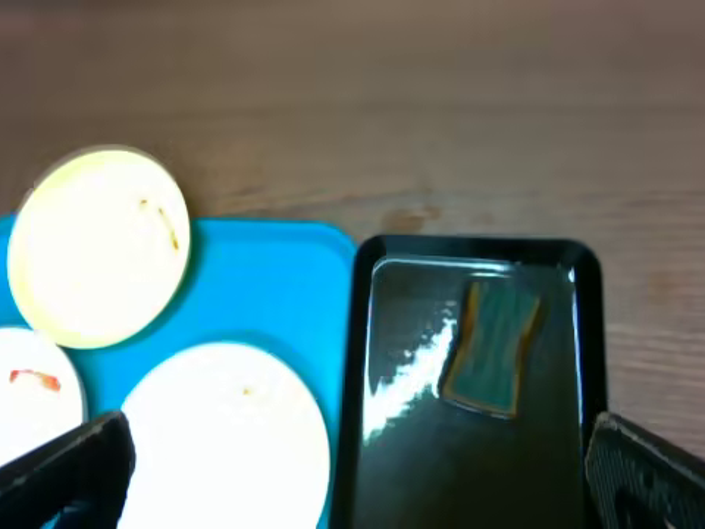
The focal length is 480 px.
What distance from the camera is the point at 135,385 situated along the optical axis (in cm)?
42.3

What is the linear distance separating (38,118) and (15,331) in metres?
0.26

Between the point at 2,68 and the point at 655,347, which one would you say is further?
the point at 2,68

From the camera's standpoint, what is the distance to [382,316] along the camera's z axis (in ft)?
1.31

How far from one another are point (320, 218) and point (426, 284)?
11.7 centimetres

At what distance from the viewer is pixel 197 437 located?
0.40 m

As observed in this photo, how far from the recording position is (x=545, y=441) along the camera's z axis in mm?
350

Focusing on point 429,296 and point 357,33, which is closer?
point 429,296

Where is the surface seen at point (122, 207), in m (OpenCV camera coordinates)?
(-0.223, -0.055, 0.464)

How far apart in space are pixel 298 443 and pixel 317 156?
0.26 m

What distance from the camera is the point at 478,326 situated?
37.5 cm

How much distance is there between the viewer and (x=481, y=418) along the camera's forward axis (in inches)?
14.32

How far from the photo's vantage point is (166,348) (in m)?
0.43

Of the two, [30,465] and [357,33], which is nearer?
[30,465]

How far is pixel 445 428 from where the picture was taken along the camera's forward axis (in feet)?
1.20

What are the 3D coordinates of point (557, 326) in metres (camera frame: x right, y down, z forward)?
(0.162, 0.049, 0.373)

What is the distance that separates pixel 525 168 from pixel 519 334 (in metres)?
0.15

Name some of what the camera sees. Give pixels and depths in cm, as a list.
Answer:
- sponge (491, 346): 36.9 cm
